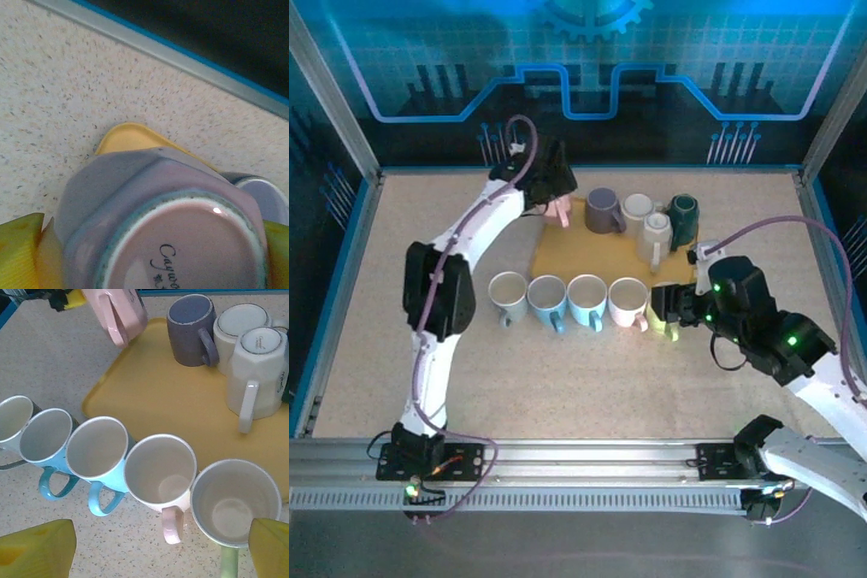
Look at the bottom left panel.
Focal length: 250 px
Does the purple mug located at 191,325 lie left or right of the jaws? right
What's the forward offset of the pale mug located at 235,503 from the fingertips along the tool axis? 18.5 cm
Should the hand be moved left or right to match up with the yellow tray located at 145,393? left
